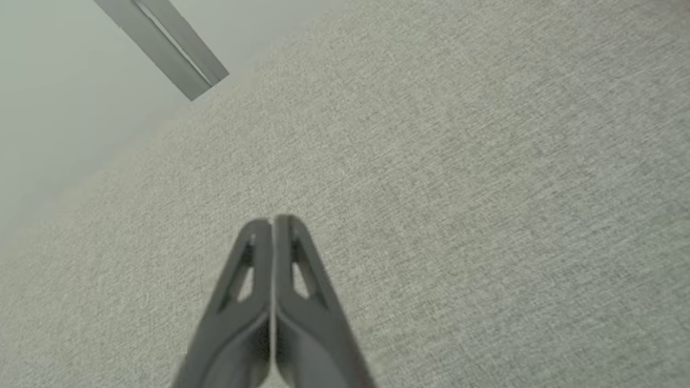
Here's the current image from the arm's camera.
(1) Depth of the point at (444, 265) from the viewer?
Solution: 21 cm or so.
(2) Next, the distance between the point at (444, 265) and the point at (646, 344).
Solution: 7 cm or so.
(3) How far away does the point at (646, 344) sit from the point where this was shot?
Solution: The camera is 16 cm from the point at (646, 344).
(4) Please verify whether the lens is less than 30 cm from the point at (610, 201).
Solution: yes
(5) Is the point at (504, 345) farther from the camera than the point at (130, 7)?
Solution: no
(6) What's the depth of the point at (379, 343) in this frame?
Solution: The camera is 20 cm from the point at (379, 343).
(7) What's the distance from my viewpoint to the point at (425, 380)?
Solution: The point at (425, 380) sits about 18 cm away.
